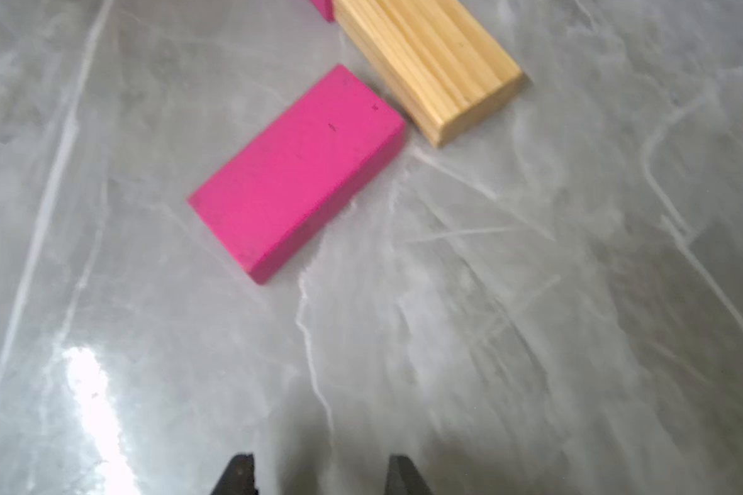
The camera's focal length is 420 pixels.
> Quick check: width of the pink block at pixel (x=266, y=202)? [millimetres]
31
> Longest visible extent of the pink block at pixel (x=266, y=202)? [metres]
0.059
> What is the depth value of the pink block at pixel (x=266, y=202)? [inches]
4.6
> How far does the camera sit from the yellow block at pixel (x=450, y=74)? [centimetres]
12.4
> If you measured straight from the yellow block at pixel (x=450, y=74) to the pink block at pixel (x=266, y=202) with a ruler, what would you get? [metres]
0.064
